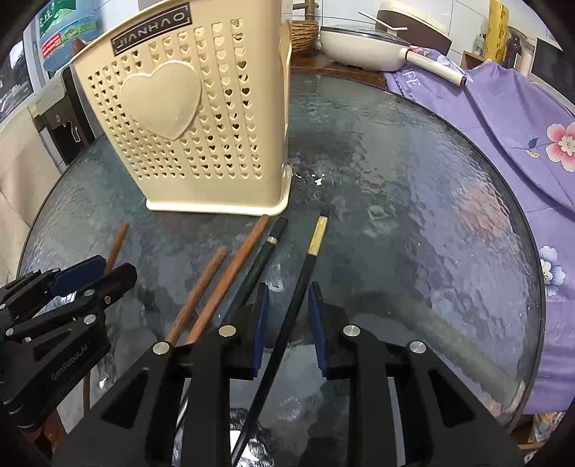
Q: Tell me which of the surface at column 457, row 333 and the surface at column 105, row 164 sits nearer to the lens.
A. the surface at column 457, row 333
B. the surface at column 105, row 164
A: A. the surface at column 457, row 333
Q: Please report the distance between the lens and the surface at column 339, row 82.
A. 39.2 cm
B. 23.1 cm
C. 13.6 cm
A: A. 39.2 cm
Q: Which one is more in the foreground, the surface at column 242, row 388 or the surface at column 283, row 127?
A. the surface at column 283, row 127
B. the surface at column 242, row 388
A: B. the surface at column 242, row 388
